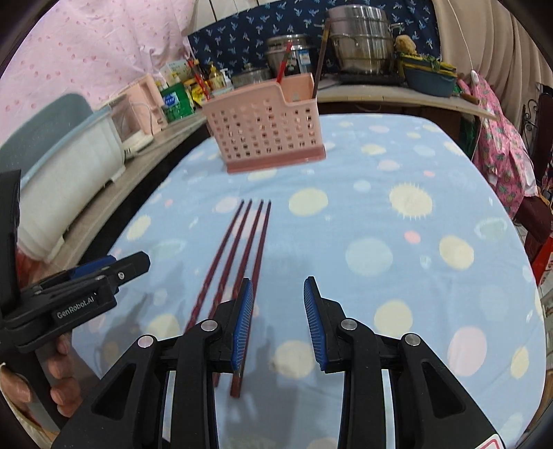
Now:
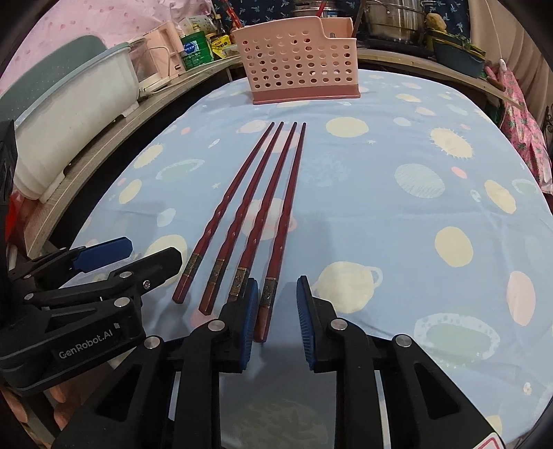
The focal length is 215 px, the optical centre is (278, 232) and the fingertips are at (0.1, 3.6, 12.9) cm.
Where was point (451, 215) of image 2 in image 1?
[396, 287]
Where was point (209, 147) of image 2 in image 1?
[190, 227]
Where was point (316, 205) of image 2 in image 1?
[274, 293]
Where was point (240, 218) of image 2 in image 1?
[216, 306]
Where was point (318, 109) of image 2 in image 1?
[283, 181]
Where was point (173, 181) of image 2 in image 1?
[162, 262]
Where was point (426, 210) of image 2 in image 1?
[370, 287]
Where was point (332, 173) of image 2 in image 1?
[290, 258]
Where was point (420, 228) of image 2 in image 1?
[363, 306]
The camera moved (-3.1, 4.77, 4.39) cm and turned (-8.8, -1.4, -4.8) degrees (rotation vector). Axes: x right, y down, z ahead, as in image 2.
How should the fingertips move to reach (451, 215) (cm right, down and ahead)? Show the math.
Match in image 1: (396, 287)
Lens distortion: too large to triangulate
Estimated depth ≈ 13.1 cm
Right of the camera ≈ 14.1 cm
Down from the camera ≈ -1.4 cm
Offset = (right, down, depth) − fingertips = (14.1, -1.4, 13.1) − (0.1, 3.6, 12.9) = (14.0, -5.0, 0.2) cm
Would closing now pinch that exact spot? no
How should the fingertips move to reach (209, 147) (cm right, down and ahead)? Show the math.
Match in image 1: (190, 227)
Lens distortion: too large to triangulate
Estimated depth ≈ 25.8 cm
Right of the camera ≈ -9.0 cm
Down from the camera ≈ -11.1 cm
Offset = (right, down, depth) − fingertips = (-9.0, -11.1, 25.8) − (0.1, 3.6, 12.9) = (-9.1, -14.7, 12.9) cm
Would closing now pinch that exact spot? no
